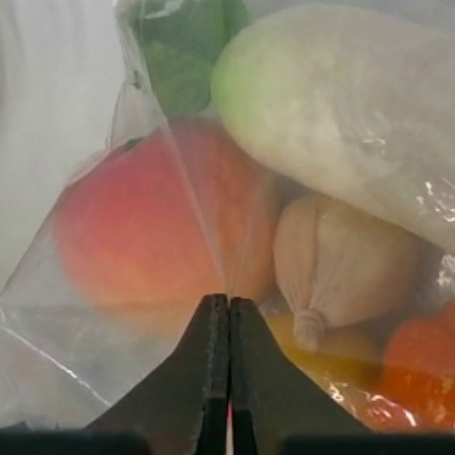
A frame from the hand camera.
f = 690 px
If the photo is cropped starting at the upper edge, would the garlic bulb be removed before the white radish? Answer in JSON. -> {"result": "no"}
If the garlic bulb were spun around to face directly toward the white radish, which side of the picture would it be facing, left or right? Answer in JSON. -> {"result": "right"}
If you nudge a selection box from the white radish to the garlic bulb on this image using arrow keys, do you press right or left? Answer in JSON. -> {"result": "left"}
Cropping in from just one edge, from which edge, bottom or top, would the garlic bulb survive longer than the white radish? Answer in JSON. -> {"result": "top"}
